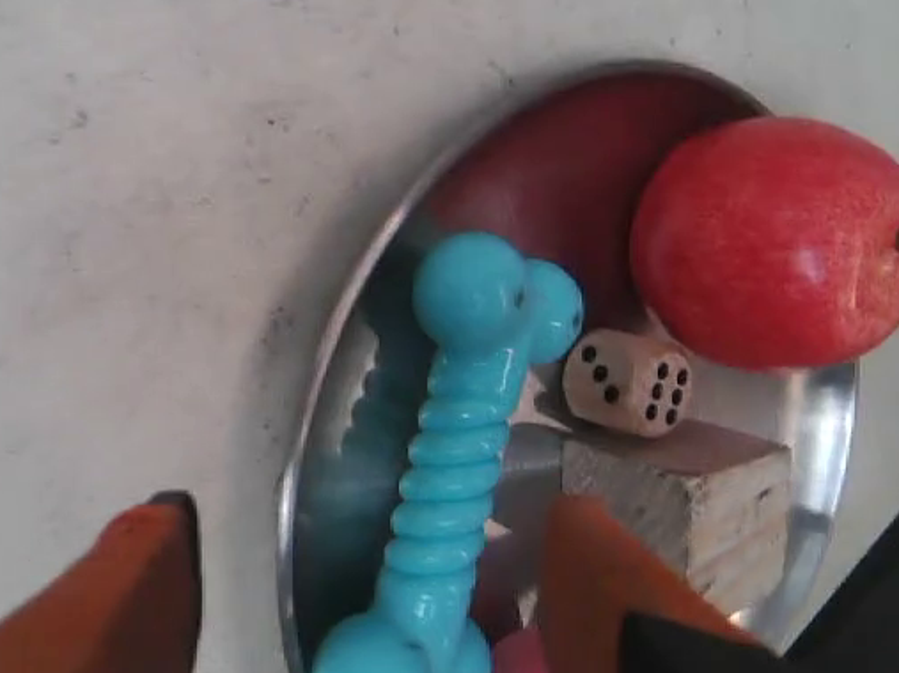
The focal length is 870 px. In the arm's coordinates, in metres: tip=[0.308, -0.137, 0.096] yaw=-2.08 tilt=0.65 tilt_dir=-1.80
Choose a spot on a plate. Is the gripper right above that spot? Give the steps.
Plate: at (550, 176)
Going straight down, the gripper lands at: (120, 397)
Gap right in the image ≈ 0.130 m
Gap up in the image ≈ 0.048 m
Image right, in the arm's axes = (cos(yaw), sin(yaw)) = (cos(-2.08), sin(-2.08)) = (-0.487, -0.873)
Image up, in the arm's axes = (-sin(yaw), cos(yaw)) = (0.873, -0.487)
Move = gap right × image right + gap up × image up = 0.130 × (-0.487, -0.873) + 0.048 × (0.873, -0.487) = (-0.021, -0.137) m
Goal = tip + move = (0.308, -0.137) + (-0.021, -0.137) = (0.287, -0.274) m
Distance to move = √((-0.021)² + (-0.137)²) = 0.139 m
Lined up (within 0.02 m)? 0.139 ≥ 0.02, so no
